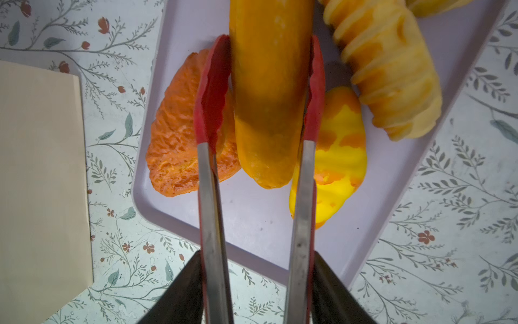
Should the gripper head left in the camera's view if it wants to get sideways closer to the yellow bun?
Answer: no
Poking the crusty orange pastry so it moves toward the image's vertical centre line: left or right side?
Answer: left
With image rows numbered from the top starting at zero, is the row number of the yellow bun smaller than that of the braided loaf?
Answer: no
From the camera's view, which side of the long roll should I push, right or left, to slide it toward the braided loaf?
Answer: left
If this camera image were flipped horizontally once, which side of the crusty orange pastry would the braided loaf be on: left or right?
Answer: left
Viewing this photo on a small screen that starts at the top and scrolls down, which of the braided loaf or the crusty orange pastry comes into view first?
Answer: the braided loaf
